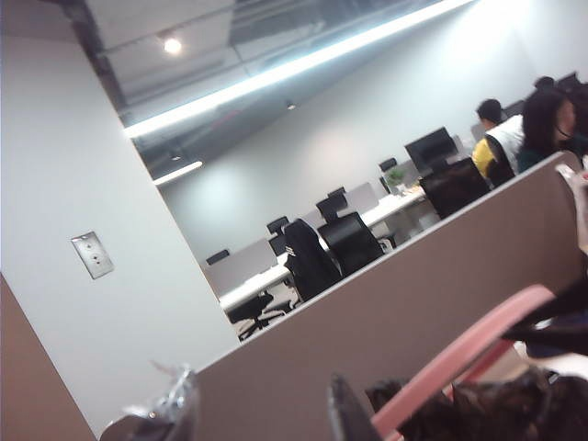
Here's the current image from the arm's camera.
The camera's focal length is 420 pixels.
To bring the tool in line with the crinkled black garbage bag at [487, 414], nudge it right.
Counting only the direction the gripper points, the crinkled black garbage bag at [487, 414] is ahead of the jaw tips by 0.16 m.
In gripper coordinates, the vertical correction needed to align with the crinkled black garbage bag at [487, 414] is 0.23 m down.
